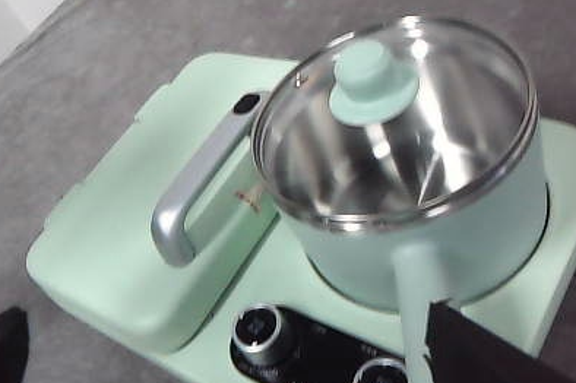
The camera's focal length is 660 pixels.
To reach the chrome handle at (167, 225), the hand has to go left.
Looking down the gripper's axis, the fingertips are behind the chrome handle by 10.9 inches.
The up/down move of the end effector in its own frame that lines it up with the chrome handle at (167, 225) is 4.5 inches down.
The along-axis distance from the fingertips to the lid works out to 9.9 inches.
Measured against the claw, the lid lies right.
